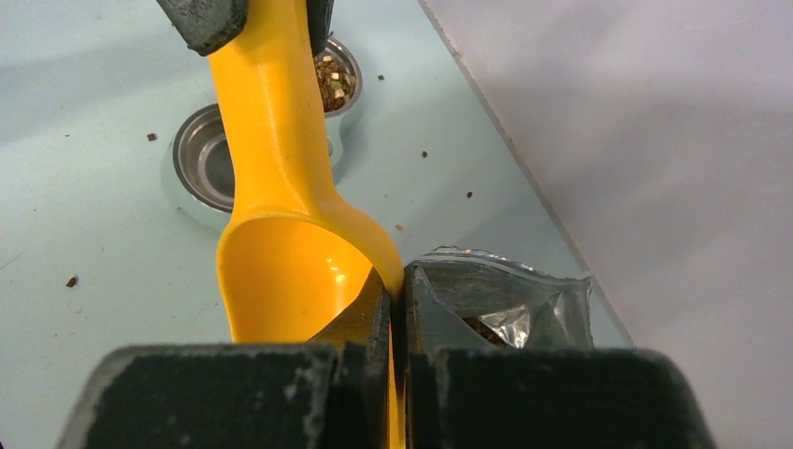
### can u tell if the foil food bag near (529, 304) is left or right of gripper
Right, I think.

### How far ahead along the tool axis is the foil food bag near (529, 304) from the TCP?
About 6.8 centimeters, forward only.

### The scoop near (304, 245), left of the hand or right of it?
Hmm, left.

